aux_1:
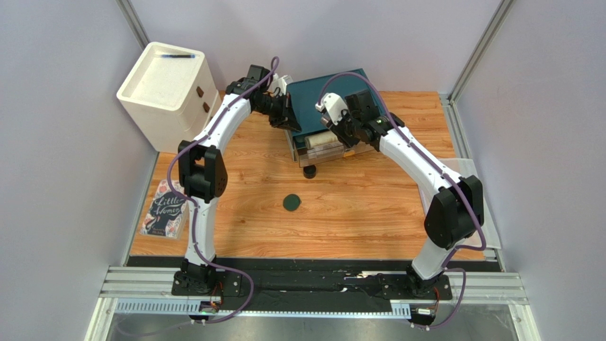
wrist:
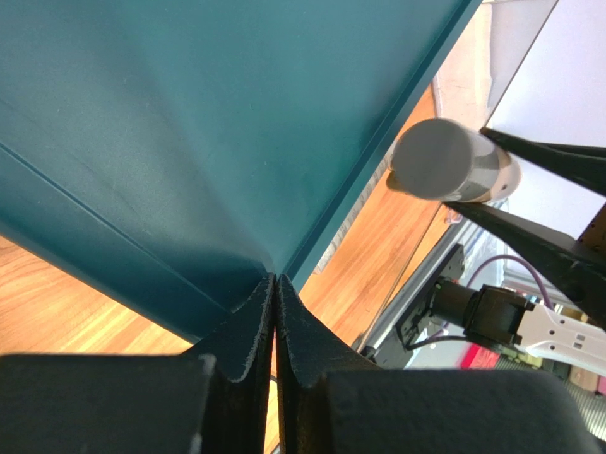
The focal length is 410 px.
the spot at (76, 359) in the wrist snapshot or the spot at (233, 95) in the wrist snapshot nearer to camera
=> The spot at (76, 359) in the wrist snapshot.
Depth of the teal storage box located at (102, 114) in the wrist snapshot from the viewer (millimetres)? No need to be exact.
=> 90 mm.
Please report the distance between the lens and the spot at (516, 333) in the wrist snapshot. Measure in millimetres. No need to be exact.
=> 544 mm.
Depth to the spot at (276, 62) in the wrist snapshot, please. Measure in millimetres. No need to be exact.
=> 127 mm.
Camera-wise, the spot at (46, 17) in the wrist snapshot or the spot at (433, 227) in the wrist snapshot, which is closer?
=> The spot at (46, 17) in the wrist snapshot.
